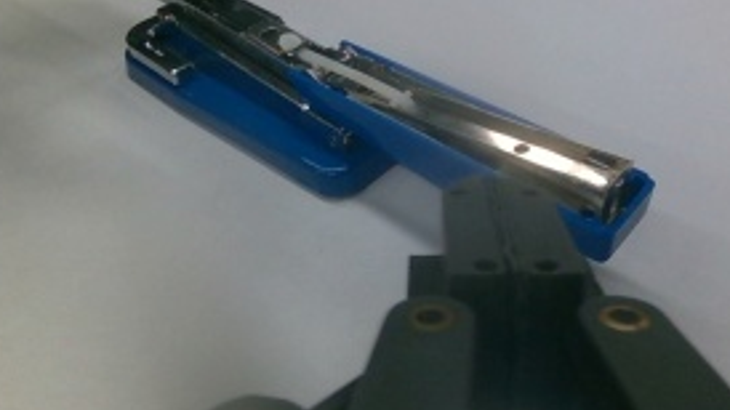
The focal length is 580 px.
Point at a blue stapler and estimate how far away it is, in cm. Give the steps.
Position in the image: (329, 110)
Endpoints: (343, 196), (401, 68)
Span in the image = sqrt((401 - 343)^2 + (196 - 68)^2) = 141 px
True span: about 4.5 cm
Distance from the camera = focal length * true span / span in the image = 580 * 4.5 / 141 = 18.5 cm
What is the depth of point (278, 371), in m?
0.145
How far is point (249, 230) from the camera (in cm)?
17.8
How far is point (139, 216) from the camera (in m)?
0.184
